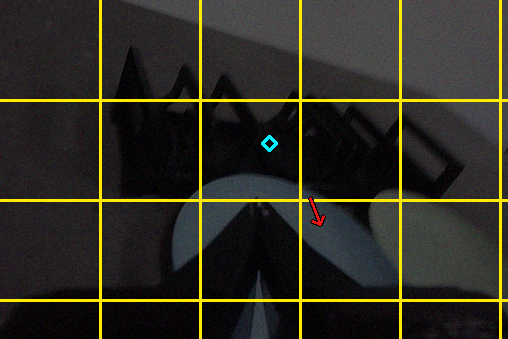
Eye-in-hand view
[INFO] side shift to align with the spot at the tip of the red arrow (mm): 60 to the right
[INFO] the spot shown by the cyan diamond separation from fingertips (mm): 306
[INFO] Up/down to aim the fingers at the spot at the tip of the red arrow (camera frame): down
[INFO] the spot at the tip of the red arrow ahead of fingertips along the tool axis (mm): 203
